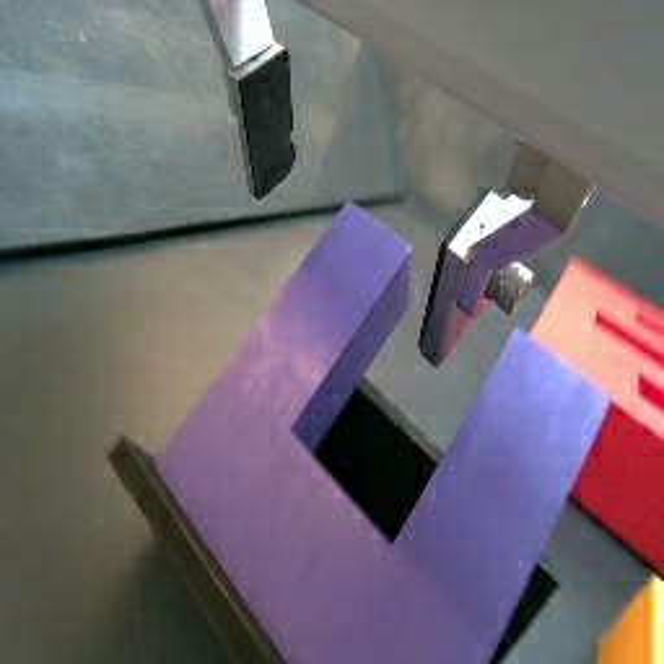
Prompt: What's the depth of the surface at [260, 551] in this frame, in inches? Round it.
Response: 5 inches

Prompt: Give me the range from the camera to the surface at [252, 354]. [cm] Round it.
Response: 14 centimetres

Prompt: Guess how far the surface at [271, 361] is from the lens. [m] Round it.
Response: 0.14 metres

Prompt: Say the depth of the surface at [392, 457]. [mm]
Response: 159 millimetres

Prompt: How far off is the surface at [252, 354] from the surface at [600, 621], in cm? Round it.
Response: 19 centimetres

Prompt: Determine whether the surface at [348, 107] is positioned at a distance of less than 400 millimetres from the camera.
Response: No

